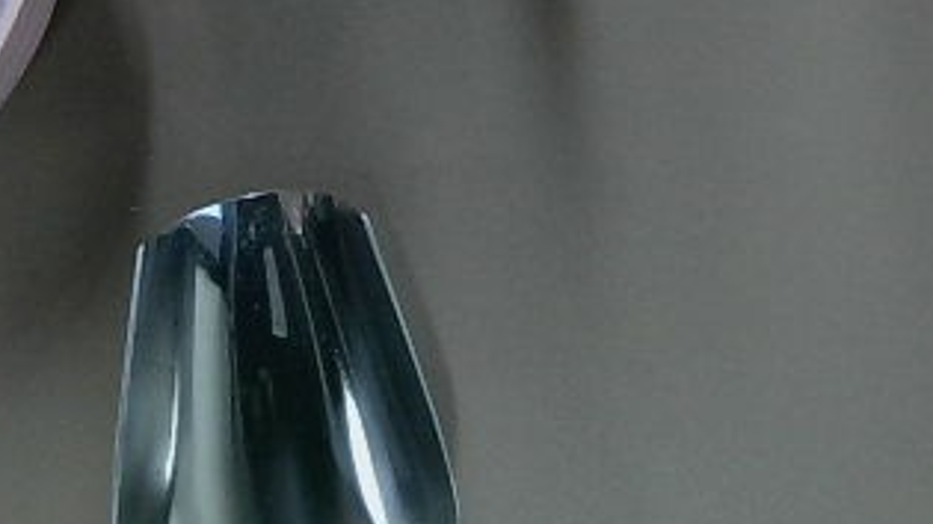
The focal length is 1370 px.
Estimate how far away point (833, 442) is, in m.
0.401
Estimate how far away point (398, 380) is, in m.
0.393
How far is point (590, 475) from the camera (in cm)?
40.7
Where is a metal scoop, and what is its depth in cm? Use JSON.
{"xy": [282, 469], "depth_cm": 39.0}
